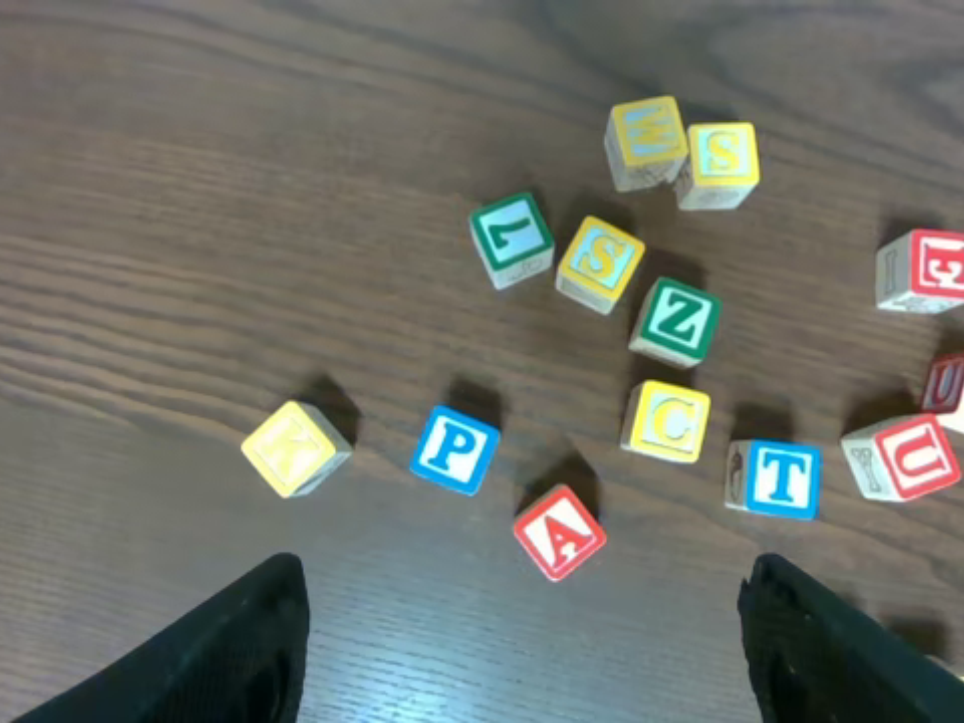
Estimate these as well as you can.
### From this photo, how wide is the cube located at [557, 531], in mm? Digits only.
30

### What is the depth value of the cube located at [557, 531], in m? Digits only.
0.272

